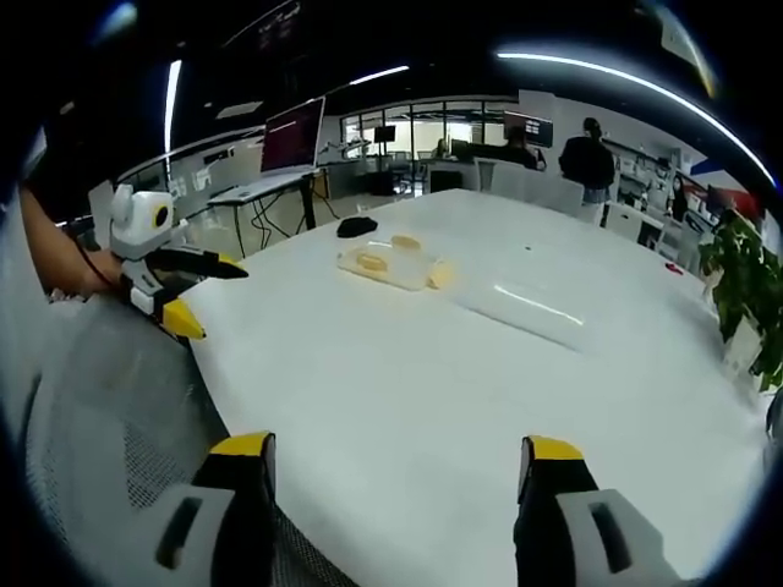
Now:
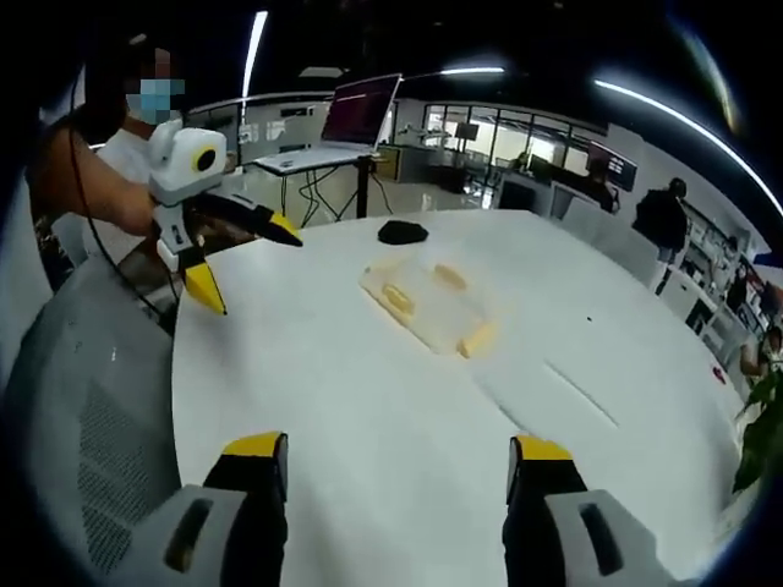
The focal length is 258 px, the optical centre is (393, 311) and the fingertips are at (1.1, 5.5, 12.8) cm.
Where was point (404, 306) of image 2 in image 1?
[378, 266]
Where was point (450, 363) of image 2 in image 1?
[425, 295]
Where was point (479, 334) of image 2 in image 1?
[441, 271]
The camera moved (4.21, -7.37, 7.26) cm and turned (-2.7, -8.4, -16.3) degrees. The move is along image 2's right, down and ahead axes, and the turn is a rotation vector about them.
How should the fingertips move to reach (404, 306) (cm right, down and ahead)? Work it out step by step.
Same point in image 1: (378, 266)
Lens distortion: small
Without the rotation = (378, 266) rotated by (2.7, 8.4, 16.3) degrees = (431, 256)
Parallax in y = 256 - 306 = -50 px
Pixels from centre = 256 - 311 = -55 px
Depth = (focal length · move down - pixels from centre · move ahead) / parallax = (258 · (-7.37) - (-55) · 7.26) / (-50) = (-1901.46 - (-399.3)) / (-50) = -1502.16 / (-50) = 30.0 cm
Right of the camera = (x - centre x) · depth / focal length = (404 - 393) · 30.0 / 258 = 1.3 cm
Down from the camera = (y - centre y) · depth / focal length = (306 - 311) · 30.0 / 258 = -0.6 cm
From the fingertips = (right, down, depth) - fingertips = (1.3, -0.6, 30.0) - (1.1, 5.5, 12.8) = (0.2, -6.1, 17.2) cm
Between the fingers? no
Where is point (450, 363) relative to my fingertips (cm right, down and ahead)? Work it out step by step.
Same point in image 1: (425, 295)
Lens distortion: small
Without the rotation = (425, 295) rotated by (2.7, 8.4, 16.3) degrees = (469, 298)
Parallax in y = 298 - 363 = -65 px
Pixels from centre = 298 - 311 = -13 px
Depth = (focal length · move down - pixels from centre · move ahead) / parallax = (258 · (-7.37) - (-13) · 7.26) / (-65) = (-1901.46 - (-94.38)) / (-65) = -1807.08 / (-65) = 27.8 cm
Right of the camera ≈ 6.4 cm
Down from the camera ≈ 5.8 cm
From the fingertips = (right, down, depth) - fingertips = (6.4, 5.8, 27.8) - (1.1, 5.5, 12.8) = (5.3, 0.3, 15.0) cm
Between the fingers? no
